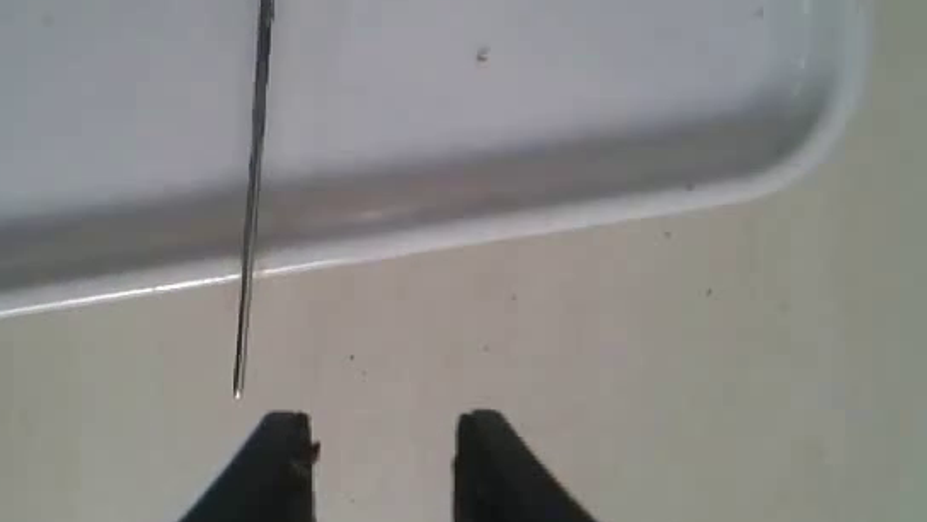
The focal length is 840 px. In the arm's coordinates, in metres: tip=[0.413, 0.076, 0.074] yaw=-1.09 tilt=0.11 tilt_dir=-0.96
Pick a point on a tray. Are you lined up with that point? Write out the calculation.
Tray: at (523, 46)
Going straight down, the gripper lands at: (342, 260)
Gap right in the picture ≈ 0.041 m
Gap up in the picture ≈ 0.050 m
Picture right, in the arm's axes = (cos(yaw), sin(yaw)) = (cos(-1.09), sin(-1.09)) = (0.462, -0.887)
Picture up, in the arm's axes = (-sin(yaw), cos(yaw)) = (0.887, 0.462)
Move = gap right × picture right + gap up × picture up = 0.041 × (0.462, -0.887) + 0.050 × (0.887, 0.462) = (0.063, -0.013) m
Target = tip + move = (0.413, 0.076) + (0.063, -0.013) = (0.476, 0.063) m
Length of the move = √(0.063² + (-0.013)²) = 0.064 m
Lined up (within 0.02 m)? 0.064 ≥ 0.02, so no
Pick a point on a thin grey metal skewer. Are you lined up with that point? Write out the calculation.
Thin grey metal skewer: at (251, 265)
Going straight down, the gripper lands at: (342, 260)
Gap right in the picture ≈ -0.021 m
Gap up in the picture ≈ -0.001 m
Picture right, in the arm's axes = (cos(yaw), sin(yaw)) = (cos(-1.09), sin(-1.09)) = (0.462, -0.887)
Picture up, in the arm's axes = (-sin(yaw), cos(yaw)) = (0.887, 0.462)
Move = gap right × picture right + gap up × picture up = -0.021 × (0.462, -0.887) + (-0.001) × (0.887, 0.462) = (-0.011, 0.018) m
Target = tip + move = (0.413, 0.076) + (-0.011, 0.018) = (0.402, 0.094) m
Length of the move = √((-0.011)² + 0.018²) = 0.021 m
Lined up (within 0.02 m)? 0.021 ≥ 0.02, so no
